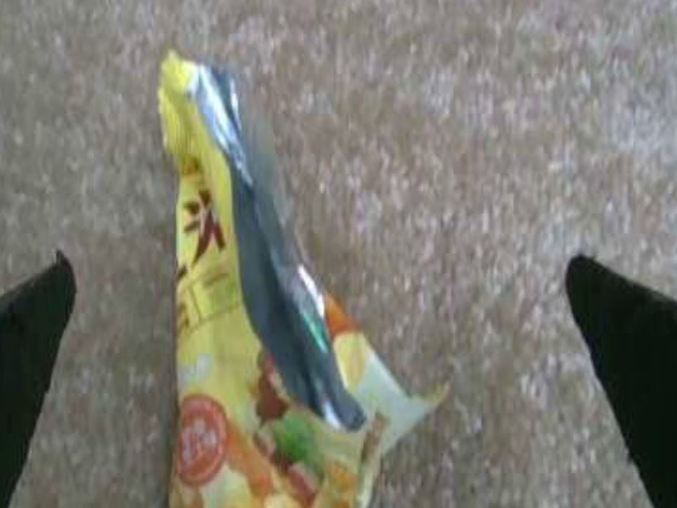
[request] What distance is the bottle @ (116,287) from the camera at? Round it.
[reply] The camera can't see the bottle from here.
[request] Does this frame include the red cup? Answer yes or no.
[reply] no
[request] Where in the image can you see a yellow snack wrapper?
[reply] (255,372)
